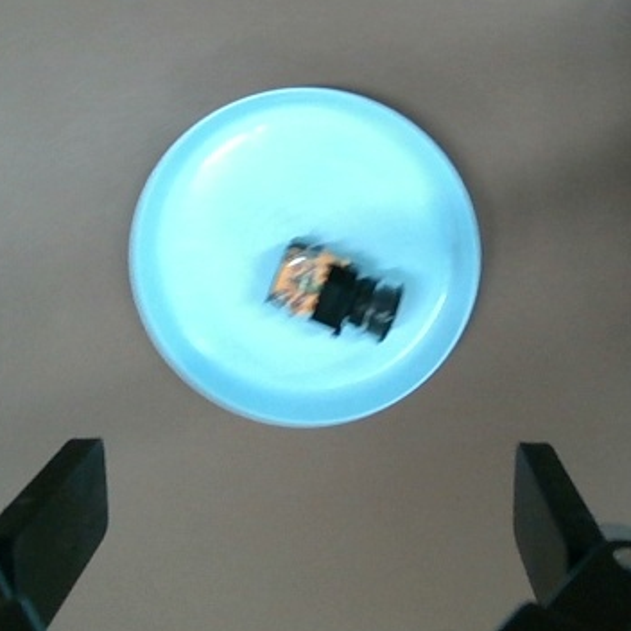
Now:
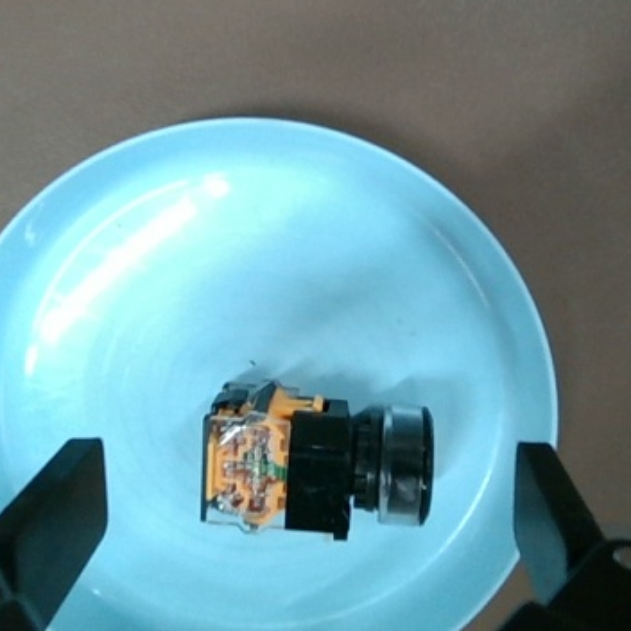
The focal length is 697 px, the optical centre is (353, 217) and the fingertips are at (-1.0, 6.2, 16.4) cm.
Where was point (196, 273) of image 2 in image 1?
[297, 171]
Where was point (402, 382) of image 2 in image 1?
[393, 268]
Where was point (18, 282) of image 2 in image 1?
[196, 151]
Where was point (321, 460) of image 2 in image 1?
[339, 291]
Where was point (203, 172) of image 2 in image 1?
[319, 118]
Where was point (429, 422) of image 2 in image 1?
[400, 293]
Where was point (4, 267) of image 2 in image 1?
[193, 141]
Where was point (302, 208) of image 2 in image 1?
[368, 155]
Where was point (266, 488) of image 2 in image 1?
[306, 295]
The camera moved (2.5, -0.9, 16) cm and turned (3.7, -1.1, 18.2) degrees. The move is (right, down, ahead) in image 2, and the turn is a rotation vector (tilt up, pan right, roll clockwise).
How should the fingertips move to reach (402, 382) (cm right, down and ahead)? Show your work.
Same point in image 1: (393, 268)
Lens distortion: small
With the camera's turn undone = (393, 268) rotated by (-3.7, 1.1, -18.2) degrees = (428, 296)
Shift in y = 296 - 382 = -86 px
Pixels from centre = 296 - 217 = 79 px
Depth = (focal length * move down - pixels from centre * move ahead) / shift = (697 * (-0.9) - 79 * 16) / (-86) = (-627.3 - 1264) / (-86) = -1891.3 / (-86) = 22.0 cm
Right of the camera = (x - centre x) * depth / focal length = (402 - 353) * 22.0 / 697 = 1.5 cm
Down from the camera = (y - centre y) * depth / focal length = (382 - 217) * 22.0 / 697 = 5.2 cm
From the fingertips = (right, down, depth) - fingertips = (1.5, 5.2, 22.0) - (-1.0, 6.2, 16.4) = (2.5, -1.0, 5.6) cm
Between the fingers? no
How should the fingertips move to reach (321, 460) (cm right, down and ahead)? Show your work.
Same point in image 1: (339, 291)
Lens distortion: small
With the camera's turn undone = (339, 291) rotated by (-3.7, 1.1, -18.2) degrees = (383, 335)
Shift in y = 335 - 460 = -125 px
Pixels from centre = 335 - 217 = 118 px
Depth = (focal length * move down - pixels from centre * move ahead) / shift = (697 * (-0.9) - 118 * 16) / (-125) = (-627.3 - 1888) / (-125) = -2515.3 / (-125) = 20.1 cm
Right of the camera = (x - centre x) * depth / focal length = (321 - 353) * 20.1 / 697 = -0.9 cm
Down from the camera = (y - centre y) * depth / focal length = (460 - 217) * 20.1 / 697 = 7.0 cm
From the fingertips = (right, down, depth) - fingertips = (-0.9, 7.0, 20.1) - (-1.0, 6.2, 16.4) = (0.1, 0.8, 3.7) cm
Between the fingers? no
